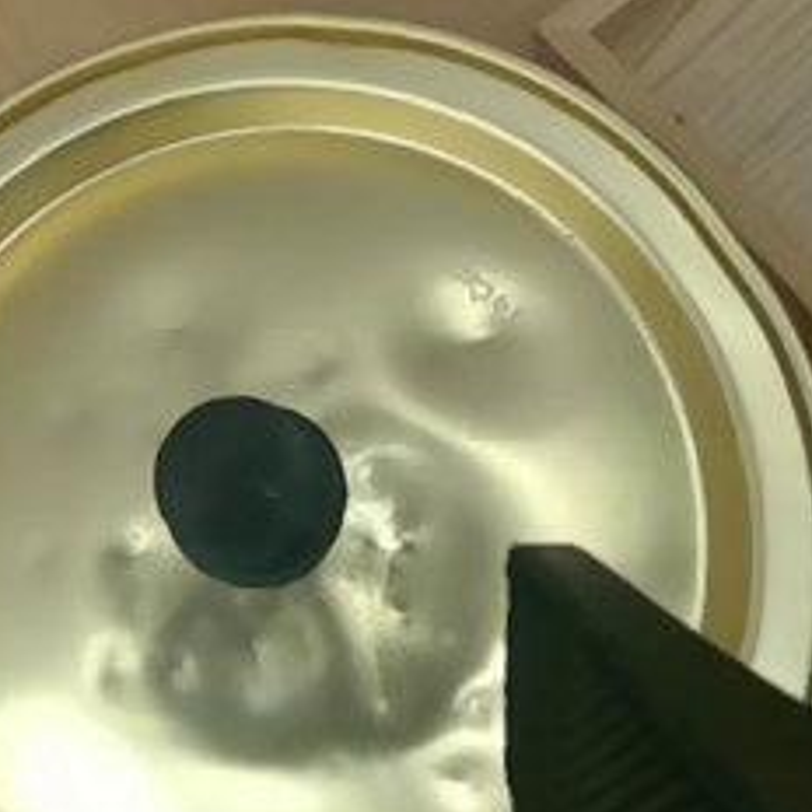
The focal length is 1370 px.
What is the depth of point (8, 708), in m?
0.211
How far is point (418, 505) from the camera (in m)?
0.208
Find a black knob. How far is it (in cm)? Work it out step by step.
Pixel: (250, 481)
Edges: (155, 491), (344, 491)
Span in the image = 344 - 155 = 189 px
True span ~ 2.6 cm
Distance = focal length * true span / span in the image = 1370 * 2.6 / 189 = 18.8 cm
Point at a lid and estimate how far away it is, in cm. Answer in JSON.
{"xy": [404, 320], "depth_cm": 22.1}
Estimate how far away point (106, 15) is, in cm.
32.9
